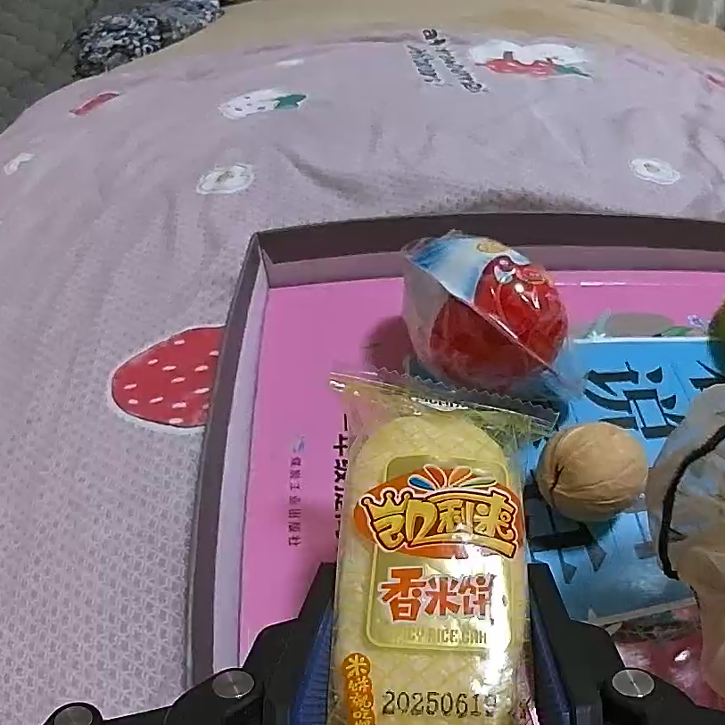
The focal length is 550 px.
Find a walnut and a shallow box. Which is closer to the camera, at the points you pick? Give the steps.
Walnut: at (593, 470), depth ≈ 15.7 cm
Shallow box: at (243, 397), depth ≈ 18.8 cm
Compare the depths: 15.7 < 18.8
Closer to the camera: walnut
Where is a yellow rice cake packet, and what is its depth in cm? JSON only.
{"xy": [431, 593], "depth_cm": 10.1}
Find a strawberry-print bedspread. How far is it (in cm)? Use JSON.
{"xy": [3, 379], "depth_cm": 19.9}
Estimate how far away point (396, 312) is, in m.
0.230
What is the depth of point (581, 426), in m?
0.164
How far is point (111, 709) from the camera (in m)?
0.128
